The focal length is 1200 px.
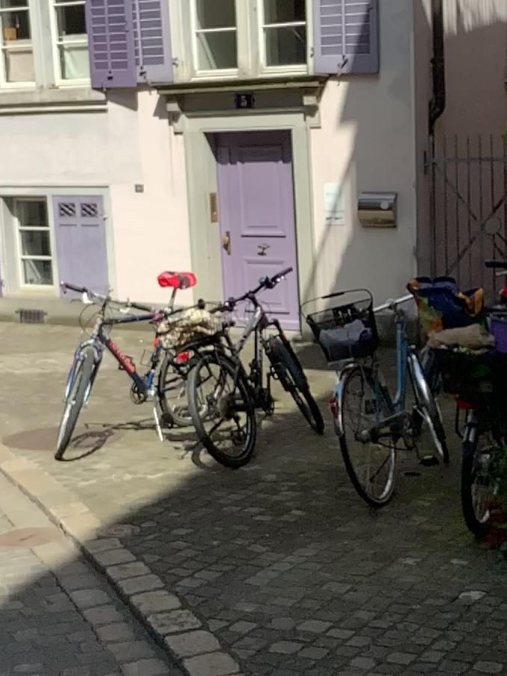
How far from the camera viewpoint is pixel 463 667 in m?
3.80

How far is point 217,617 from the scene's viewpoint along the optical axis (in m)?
4.40

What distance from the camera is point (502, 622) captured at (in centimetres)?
420

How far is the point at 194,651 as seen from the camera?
13.5 ft
